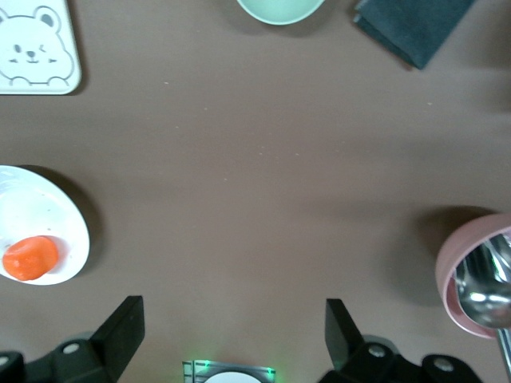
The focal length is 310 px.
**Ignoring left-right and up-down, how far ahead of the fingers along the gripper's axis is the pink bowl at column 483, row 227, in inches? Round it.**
10in

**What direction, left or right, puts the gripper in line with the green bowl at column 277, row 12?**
right

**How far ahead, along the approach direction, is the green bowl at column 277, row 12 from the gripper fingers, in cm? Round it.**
25cm

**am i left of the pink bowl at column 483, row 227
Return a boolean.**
true

